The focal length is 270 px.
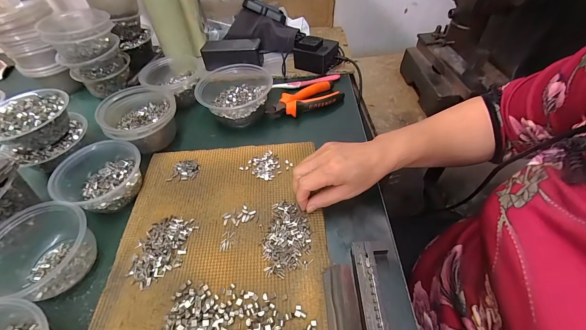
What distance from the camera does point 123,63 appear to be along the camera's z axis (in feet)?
1.83

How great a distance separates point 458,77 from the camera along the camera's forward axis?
461 mm

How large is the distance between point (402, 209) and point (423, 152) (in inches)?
36.98

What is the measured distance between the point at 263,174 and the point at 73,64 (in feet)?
1.37

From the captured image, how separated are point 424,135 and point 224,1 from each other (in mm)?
591

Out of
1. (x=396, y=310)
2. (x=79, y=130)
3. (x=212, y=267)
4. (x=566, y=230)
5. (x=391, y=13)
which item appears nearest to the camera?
(x=566, y=230)

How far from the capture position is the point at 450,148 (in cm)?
35.5

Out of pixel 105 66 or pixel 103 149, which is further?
pixel 105 66

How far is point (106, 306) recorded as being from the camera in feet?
0.99

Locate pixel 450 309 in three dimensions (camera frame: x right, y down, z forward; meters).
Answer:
(0.178, 0.164, 0.307)

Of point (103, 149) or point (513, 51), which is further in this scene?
point (513, 51)

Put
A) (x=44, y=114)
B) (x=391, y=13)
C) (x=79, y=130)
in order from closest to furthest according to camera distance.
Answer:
(x=44, y=114) → (x=79, y=130) → (x=391, y=13)

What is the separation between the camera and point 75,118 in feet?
1.53

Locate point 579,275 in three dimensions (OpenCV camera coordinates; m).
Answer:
(0.193, 0.074, 0.184)

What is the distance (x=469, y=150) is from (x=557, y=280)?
195mm

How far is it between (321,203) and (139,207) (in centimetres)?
26.1

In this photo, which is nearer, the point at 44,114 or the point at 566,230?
the point at 566,230

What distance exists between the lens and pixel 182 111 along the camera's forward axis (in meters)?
0.52

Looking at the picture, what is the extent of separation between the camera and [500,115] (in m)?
0.34

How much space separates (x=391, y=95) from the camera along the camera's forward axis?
55.6cm

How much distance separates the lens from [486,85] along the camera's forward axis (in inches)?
18.12

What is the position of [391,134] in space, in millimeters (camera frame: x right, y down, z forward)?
(134, -42, 366)

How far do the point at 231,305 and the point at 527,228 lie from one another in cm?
28.2
